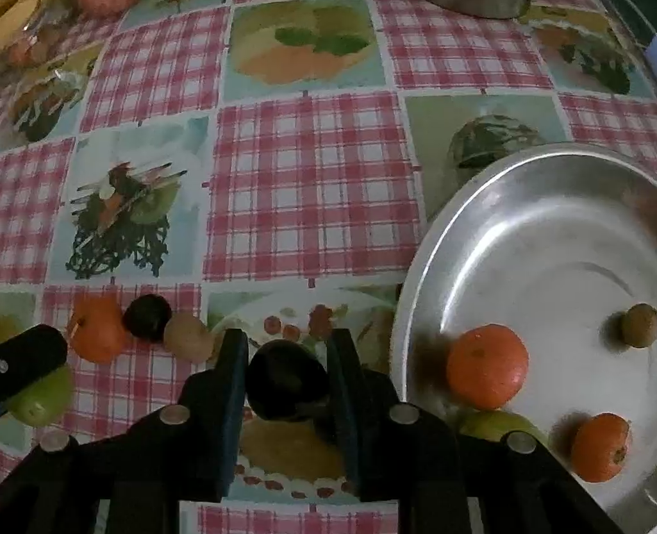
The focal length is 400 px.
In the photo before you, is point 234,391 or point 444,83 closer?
point 234,391

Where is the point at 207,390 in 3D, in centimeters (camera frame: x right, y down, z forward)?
(-2.8, 3.0, 8.9)

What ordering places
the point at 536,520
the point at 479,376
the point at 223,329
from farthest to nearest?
the point at 223,329, the point at 479,376, the point at 536,520

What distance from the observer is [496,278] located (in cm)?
19.9

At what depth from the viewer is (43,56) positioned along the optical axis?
11.31 inches

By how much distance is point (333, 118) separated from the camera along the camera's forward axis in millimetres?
238

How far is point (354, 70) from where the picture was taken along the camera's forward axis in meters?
0.247

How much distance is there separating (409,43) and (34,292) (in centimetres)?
32.5

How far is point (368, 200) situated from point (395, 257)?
0.036 m

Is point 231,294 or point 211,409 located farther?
point 231,294

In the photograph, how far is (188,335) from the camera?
0.603 ft

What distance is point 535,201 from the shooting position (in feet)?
0.660

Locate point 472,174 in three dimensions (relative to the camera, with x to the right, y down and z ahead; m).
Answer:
(0.087, -0.054, 0.219)

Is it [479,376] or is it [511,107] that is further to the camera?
[511,107]

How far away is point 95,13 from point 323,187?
32.2cm

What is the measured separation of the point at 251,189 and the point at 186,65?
13.0cm

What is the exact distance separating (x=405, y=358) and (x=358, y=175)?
0.111 metres

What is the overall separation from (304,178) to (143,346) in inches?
5.32

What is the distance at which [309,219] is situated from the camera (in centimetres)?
21.8

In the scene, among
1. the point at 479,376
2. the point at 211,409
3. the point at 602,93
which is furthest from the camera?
the point at 602,93

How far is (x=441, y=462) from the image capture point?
68mm

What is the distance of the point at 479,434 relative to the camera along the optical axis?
153 millimetres

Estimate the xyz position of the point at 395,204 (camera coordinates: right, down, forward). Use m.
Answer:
(0.038, -0.035, 0.218)
